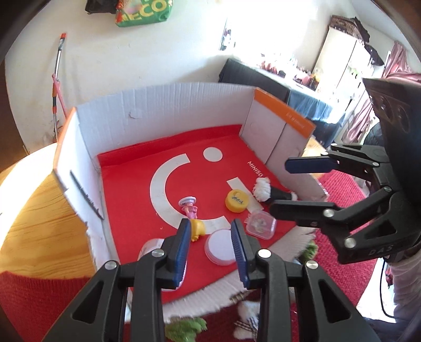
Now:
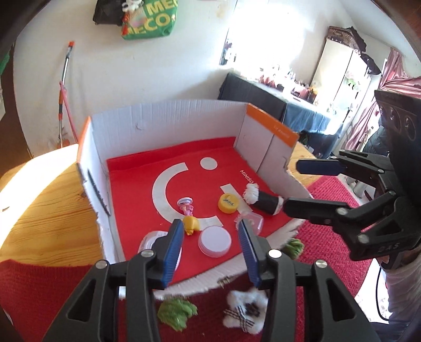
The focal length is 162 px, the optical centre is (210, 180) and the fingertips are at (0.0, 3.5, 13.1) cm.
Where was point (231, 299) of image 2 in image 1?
[242, 309]
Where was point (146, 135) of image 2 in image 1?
[141, 125]
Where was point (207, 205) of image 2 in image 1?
[213, 204]
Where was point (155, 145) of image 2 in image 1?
[152, 136]
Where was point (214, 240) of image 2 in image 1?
[223, 246]
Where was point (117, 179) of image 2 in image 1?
[110, 175]
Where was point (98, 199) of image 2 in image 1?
[88, 203]
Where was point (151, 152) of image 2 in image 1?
[148, 144]
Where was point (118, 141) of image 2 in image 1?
[110, 133]
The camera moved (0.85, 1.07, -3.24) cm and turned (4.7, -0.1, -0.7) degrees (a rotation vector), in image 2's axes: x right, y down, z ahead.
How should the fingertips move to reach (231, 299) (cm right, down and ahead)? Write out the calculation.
In image 1: (242, 309)
Lens distortion: too large to triangulate
Depth by eye ≈ 14.7 cm
Right of the camera ≈ 2.4 cm
Down from the camera ≈ 13.5 cm
From the fingertips = (right, down, depth) - fingertips = (2.4, 13.5, 14.7) - (0.0, 3.5, 13.1) = (2.4, 10.0, 1.6) cm
Between the fingers? no
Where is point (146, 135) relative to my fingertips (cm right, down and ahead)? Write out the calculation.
In image 1: (141, 125)
Lens distortion: too large to triangulate
Depth by eye ≈ 24.6 cm
Right of the camera ≈ -10.6 cm
Down from the camera ≈ -7.4 cm
From the fingertips = (right, down, depth) - fingertips = (-10.6, -7.4, 24.6) - (0.0, 3.5, 13.1) = (-10.6, -10.9, 11.5) cm
Between the fingers? no
